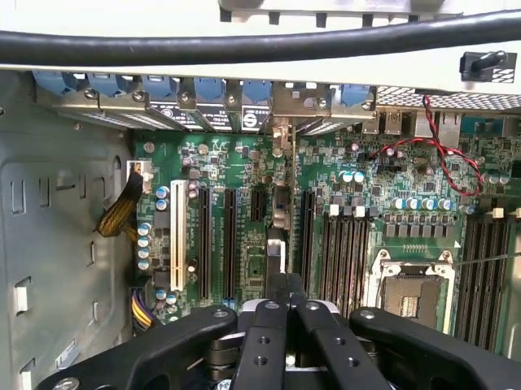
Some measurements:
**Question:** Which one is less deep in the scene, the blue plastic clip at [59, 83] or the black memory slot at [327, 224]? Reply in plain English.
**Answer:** The blue plastic clip is the nearer one.

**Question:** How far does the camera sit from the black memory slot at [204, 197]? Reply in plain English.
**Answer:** The black memory slot at [204, 197] sits about 9.8 inches away.

